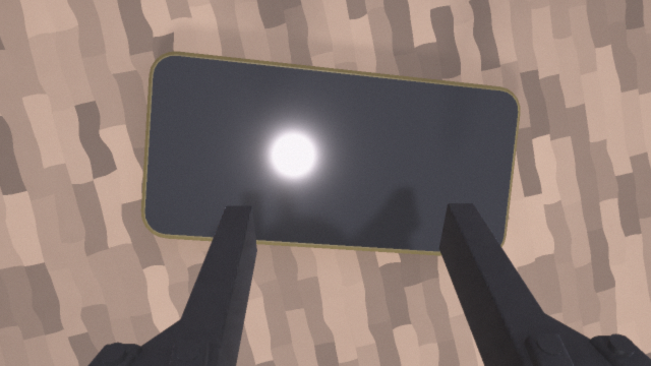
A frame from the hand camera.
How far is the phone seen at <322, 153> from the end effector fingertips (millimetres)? 35
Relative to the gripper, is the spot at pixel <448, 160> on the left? No.
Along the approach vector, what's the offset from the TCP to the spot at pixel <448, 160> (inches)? 1.4
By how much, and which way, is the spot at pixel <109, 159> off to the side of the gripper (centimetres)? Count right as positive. -9.1
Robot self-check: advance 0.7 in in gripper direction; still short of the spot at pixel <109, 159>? Yes.
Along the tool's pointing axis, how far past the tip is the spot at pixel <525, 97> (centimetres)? 5.7
